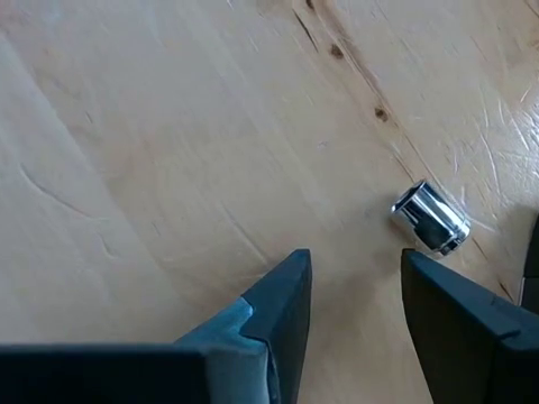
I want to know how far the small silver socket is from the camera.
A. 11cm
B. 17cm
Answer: A.
